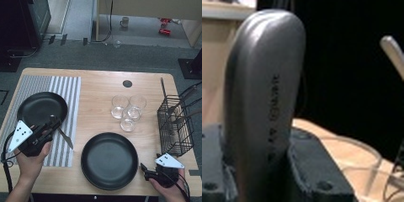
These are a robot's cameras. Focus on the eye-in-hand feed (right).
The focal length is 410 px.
Could you estimate how far the knife at 261,157 is from the camera, in cm?
Answer:
9.0 centimeters.
Is pixel 208,27 less than 110 centimeters away from where the picture was taken? (yes/no)
Answer:
No.
Straight-line distance, the knife at 261,157 to pixel 365,44, in cm?
Answer:
151.4 centimeters.
Report the point-to-point distance between pixel 342,63 and pixel 306,172. Report lengths in cm.
Answer:
156.8 centimeters.
Estimate how far from the lens pixel 255,119 is. Report lengths in cm.
Answer:
8.7 centimeters.
Find the depth of pixel 363,101. Report lengths in cm.
Answer:
158.7 centimeters.
Measure pixel 363,101 to pixel 208,27, straight line. Report lengths in cm.
Answer:
82.5 centimeters.
Check if pixel 399,65 is closer to camera than pixel 342,63. (yes/no)
Answer:
Yes.
